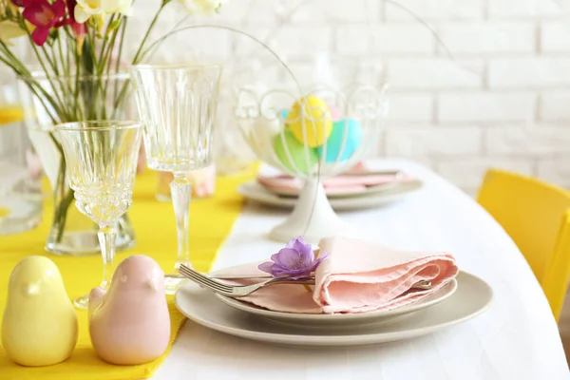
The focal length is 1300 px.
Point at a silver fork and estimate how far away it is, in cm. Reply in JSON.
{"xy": [258, 285], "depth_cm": 107.4}
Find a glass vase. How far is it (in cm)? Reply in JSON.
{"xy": [49, 151], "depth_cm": 145.4}
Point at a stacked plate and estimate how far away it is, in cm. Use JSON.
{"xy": [338, 326], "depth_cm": 105.0}
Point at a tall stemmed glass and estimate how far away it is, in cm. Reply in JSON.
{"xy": [177, 133], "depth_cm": 122.6}
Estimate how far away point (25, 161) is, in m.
1.604
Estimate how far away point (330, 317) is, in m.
1.026
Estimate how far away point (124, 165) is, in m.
1.164
